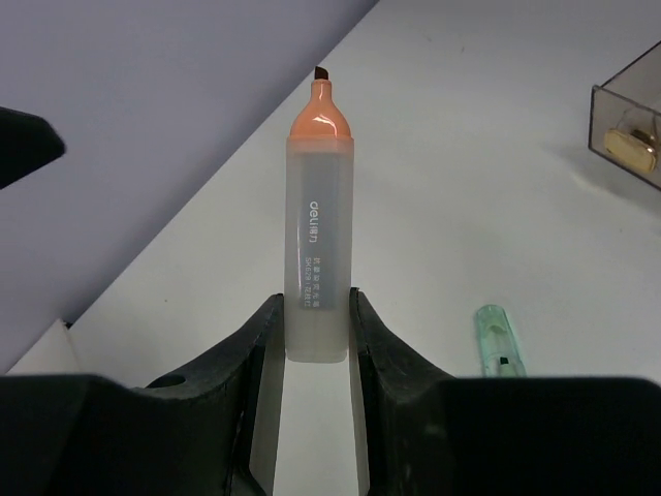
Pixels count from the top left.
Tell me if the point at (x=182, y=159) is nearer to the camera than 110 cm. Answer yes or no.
yes

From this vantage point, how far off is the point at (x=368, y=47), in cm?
About 52.0 cm.

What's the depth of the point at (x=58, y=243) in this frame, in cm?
It's about 48.4 cm away.

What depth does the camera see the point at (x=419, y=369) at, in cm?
Around 8.1 cm.

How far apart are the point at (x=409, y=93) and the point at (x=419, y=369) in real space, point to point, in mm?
Estimated: 419 mm.

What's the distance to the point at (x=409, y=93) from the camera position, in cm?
Depth: 44.6 cm.

